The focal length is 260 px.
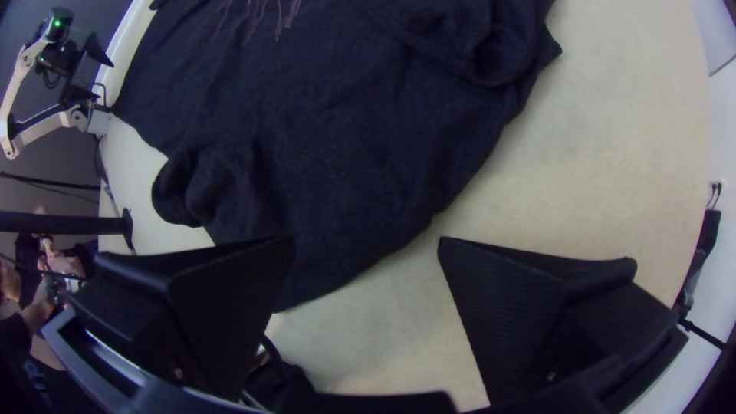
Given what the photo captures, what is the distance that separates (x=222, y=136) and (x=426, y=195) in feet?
0.516

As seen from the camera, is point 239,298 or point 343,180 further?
point 343,180

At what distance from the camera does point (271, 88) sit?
19.3cm

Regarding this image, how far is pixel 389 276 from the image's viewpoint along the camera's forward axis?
0.154 m

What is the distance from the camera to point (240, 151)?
0.575 ft

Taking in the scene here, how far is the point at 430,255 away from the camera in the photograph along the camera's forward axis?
148 millimetres

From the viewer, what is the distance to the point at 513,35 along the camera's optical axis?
0.120m

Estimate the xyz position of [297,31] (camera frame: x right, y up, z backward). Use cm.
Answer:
(-5.9, 12.1, -19.2)

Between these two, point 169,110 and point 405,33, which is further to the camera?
point 169,110

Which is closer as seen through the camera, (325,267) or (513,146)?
(513,146)

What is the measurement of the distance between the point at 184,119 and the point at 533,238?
1.086ft

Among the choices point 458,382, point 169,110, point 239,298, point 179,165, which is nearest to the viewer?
point 239,298

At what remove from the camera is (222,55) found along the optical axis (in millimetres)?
223

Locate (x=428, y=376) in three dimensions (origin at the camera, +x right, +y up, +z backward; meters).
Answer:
(0.041, -0.137, -0.138)

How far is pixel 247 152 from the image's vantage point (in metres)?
0.175

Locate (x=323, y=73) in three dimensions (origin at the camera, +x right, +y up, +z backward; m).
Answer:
(-0.032, 0.072, -0.176)

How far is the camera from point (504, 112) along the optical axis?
0.426 feet

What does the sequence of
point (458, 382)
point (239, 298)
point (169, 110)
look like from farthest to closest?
point (169, 110)
point (458, 382)
point (239, 298)

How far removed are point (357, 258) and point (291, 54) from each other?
0.531 feet

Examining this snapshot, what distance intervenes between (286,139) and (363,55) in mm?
79

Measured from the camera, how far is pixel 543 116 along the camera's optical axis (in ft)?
0.433

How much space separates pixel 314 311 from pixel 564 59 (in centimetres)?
24.8

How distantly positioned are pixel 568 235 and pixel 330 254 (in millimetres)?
149
